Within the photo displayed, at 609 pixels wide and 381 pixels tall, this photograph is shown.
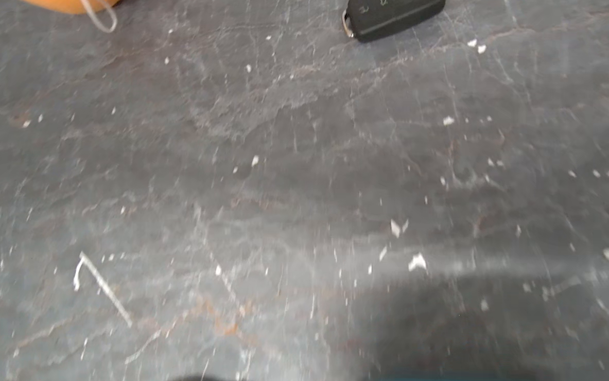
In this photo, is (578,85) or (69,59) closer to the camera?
(578,85)

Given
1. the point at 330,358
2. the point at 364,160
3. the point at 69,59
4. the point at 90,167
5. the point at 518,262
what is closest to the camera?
the point at 518,262

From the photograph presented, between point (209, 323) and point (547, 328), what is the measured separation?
21.7cm

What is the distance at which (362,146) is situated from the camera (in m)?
0.239

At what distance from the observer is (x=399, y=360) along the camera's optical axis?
203 millimetres

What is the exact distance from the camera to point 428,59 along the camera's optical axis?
0.780 feet

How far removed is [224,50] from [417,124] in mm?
160

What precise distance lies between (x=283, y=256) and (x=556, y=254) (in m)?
0.173

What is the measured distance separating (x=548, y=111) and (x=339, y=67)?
142mm

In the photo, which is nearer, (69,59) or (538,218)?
(538,218)

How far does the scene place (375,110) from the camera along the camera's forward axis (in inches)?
9.50

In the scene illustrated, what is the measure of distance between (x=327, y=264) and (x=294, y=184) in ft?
0.190

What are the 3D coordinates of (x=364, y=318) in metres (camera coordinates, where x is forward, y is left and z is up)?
(0.215, -0.039, -0.077)

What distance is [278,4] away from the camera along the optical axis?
0.925ft

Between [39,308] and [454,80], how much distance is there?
34.8 cm

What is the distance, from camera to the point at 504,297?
19.3 cm

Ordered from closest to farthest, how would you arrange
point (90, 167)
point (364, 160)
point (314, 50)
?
point (364, 160)
point (314, 50)
point (90, 167)

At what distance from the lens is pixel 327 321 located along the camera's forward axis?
221mm

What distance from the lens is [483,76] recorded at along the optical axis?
0.224 m

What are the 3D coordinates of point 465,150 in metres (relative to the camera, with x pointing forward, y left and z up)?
(0.218, -0.105, 0.024)

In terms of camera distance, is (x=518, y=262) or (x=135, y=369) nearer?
(x=518, y=262)

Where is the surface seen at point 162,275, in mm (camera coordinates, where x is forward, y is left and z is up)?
(263, 102, -59)

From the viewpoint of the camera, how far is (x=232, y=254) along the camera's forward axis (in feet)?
0.822
